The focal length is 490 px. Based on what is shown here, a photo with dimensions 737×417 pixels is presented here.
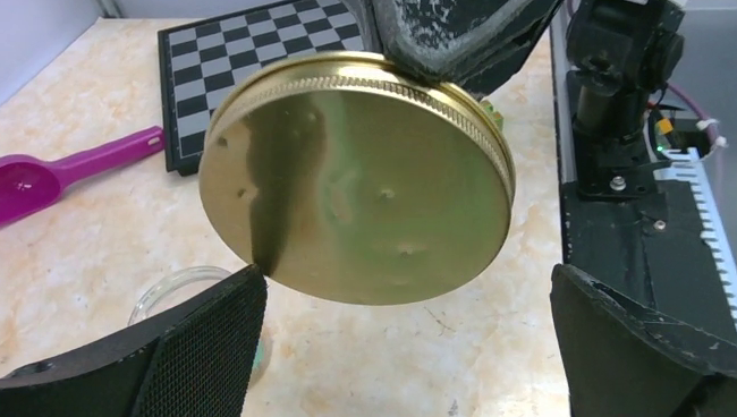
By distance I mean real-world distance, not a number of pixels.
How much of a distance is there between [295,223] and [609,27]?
1.184 feet

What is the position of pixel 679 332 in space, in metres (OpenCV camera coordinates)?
(0.059, 0.024, 0.088)

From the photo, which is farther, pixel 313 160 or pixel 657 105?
pixel 657 105

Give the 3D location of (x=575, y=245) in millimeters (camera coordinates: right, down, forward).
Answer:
(176, 31, 402)

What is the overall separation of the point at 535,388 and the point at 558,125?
29.1cm

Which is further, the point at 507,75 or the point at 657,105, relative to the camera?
the point at 657,105

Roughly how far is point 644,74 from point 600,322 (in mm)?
358

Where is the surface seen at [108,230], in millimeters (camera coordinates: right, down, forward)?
(-252, 22, 496)

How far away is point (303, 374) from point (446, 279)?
26.3 cm

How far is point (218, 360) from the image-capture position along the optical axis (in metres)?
0.112

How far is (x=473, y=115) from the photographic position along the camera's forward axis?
4.21 inches

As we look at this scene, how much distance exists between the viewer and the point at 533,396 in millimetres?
329

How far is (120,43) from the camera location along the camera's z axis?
76.1cm

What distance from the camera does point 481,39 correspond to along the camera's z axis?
11.5 cm

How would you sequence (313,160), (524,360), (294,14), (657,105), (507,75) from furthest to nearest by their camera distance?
1. (294,14)
2. (657,105)
3. (524,360)
4. (507,75)
5. (313,160)

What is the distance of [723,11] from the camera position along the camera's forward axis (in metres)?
0.612

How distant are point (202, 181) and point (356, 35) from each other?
0.569 m

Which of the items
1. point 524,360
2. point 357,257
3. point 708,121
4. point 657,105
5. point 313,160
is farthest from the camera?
point 657,105

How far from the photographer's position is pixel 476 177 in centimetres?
10.9

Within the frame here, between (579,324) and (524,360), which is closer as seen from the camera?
(579,324)

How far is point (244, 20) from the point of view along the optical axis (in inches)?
28.18

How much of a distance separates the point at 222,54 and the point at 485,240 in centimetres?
61.2

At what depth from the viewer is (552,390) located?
1.079ft
